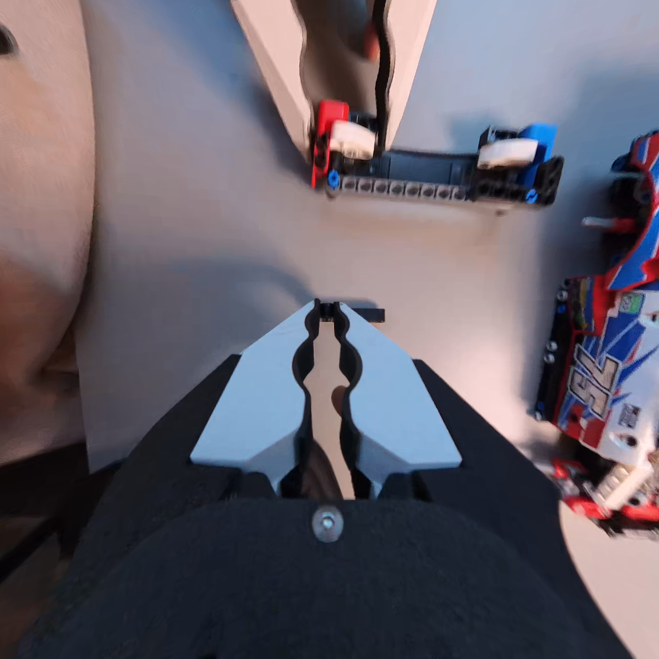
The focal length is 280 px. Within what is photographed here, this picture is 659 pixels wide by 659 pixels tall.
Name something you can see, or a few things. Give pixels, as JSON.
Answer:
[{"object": "small black L-shaped beam", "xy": [371, 315]}]

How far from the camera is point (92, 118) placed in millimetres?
146

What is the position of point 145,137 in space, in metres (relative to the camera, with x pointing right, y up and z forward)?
(-0.103, 0.108, 0.155)

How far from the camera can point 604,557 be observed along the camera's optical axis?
209mm

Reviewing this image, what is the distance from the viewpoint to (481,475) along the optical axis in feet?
0.20

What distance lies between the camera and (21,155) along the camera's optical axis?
0.12m

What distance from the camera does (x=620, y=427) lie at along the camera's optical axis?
0.14m

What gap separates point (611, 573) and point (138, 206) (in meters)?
0.42

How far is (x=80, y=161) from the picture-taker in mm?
145

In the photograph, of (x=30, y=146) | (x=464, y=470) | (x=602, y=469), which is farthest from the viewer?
(x=602, y=469)

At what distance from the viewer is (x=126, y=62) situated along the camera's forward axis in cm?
14.9

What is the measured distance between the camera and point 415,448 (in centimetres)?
6.6

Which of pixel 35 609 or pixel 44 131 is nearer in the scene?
pixel 44 131

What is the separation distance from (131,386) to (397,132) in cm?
22.5

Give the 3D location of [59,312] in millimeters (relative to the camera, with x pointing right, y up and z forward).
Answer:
(-150, 10, 154)

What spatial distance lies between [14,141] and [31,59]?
0.121 ft

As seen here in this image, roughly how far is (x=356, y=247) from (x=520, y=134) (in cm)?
9.8

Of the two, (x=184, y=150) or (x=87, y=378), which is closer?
(x=184, y=150)
